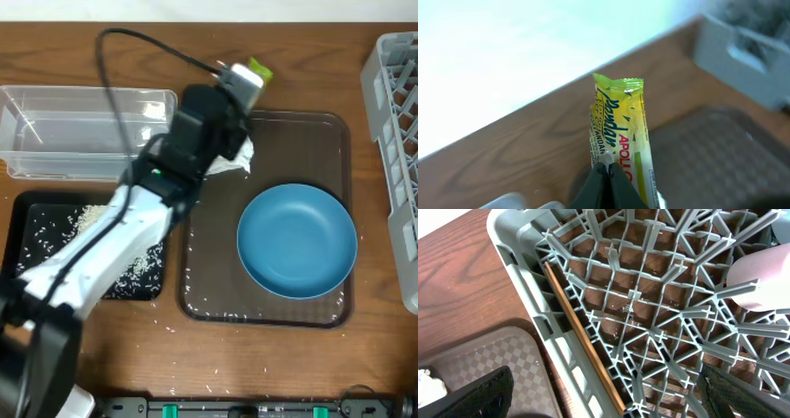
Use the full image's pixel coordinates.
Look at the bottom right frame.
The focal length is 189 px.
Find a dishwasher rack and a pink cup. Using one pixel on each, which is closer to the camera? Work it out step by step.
Dishwasher rack: pixel (651, 296), depth ≈ 28.2 cm
Pink cup: pixel (761, 282), depth ≈ 19.0 cm
Comparison: 19.0 < 28.2
Closer to the camera: pink cup
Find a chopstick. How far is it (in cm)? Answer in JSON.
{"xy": [580, 340], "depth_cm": 27.3}
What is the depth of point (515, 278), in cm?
20.7
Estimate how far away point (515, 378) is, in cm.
30.7
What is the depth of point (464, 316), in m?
0.325
